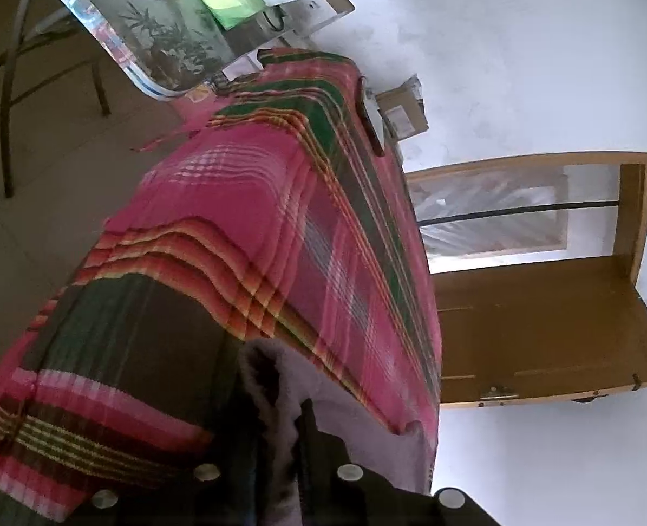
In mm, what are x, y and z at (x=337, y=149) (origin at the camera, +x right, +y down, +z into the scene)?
(13, -92, 257)

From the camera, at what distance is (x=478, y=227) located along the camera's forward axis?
1893mm

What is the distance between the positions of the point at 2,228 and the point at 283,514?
2.566ft

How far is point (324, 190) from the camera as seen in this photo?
0.217 m

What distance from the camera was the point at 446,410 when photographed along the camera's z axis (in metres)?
1.520

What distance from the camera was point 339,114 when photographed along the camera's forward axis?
0.903ft

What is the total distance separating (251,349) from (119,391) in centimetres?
5.2

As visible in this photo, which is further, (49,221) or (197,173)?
(49,221)

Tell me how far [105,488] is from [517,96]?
1.610 metres

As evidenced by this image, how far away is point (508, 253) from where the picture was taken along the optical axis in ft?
6.352

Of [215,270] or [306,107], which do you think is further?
[306,107]

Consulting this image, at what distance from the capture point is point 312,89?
0.256 metres

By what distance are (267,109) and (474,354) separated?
5.110 ft

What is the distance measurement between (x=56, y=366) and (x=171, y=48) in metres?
0.345

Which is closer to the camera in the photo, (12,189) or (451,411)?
(12,189)

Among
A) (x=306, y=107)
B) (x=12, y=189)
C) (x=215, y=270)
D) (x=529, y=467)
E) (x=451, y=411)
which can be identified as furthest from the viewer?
(x=451, y=411)

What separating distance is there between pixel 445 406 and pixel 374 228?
49.16 inches

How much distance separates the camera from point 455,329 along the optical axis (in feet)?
5.425

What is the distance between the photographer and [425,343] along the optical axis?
0.570m

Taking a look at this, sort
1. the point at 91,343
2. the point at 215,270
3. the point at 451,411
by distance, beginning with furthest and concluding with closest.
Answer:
the point at 451,411 > the point at 215,270 > the point at 91,343

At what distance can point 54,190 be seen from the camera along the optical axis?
58.8cm

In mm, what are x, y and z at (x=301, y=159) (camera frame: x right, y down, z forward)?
(-12, -63, 194)

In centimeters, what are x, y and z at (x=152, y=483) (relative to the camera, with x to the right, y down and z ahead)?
(-4.7, 6.1, 6.8)
